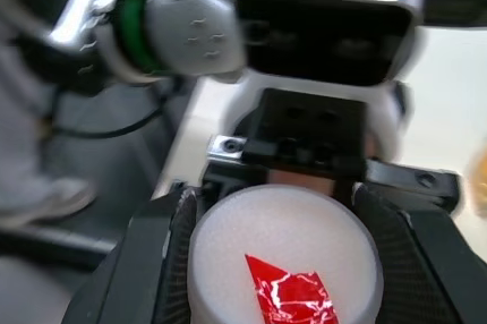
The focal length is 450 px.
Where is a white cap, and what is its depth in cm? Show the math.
Pixel: (284, 287)
Endpoints: (188, 293), (381, 293)
Span in the image = 381 - 188 = 193 px
Physical span: about 3.3 cm
Distance = focal length * physical span / span in the image = 450 * 3.3 / 193 = 7.7 cm
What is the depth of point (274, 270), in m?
0.079
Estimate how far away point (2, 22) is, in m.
0.258
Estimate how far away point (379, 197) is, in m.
0.098
